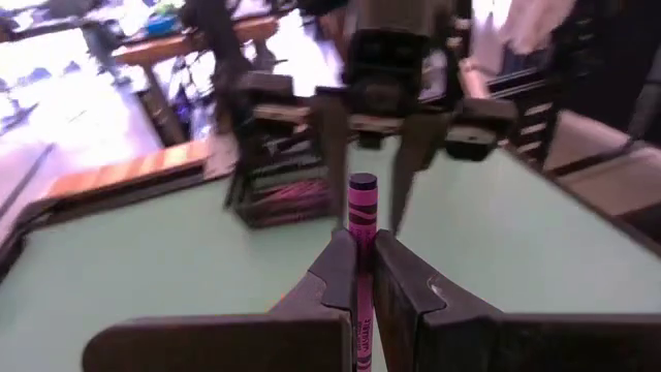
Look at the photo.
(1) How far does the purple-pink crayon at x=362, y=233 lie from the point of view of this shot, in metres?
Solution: About 0.100 m.
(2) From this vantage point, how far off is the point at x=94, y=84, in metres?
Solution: About 2.792 m.
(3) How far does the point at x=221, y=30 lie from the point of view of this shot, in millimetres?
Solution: About 432 mm.
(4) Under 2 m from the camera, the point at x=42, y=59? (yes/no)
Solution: No.
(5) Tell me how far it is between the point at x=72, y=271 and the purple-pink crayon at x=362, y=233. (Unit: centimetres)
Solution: About 47.1 cm.
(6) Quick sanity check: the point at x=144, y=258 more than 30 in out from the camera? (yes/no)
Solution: No.
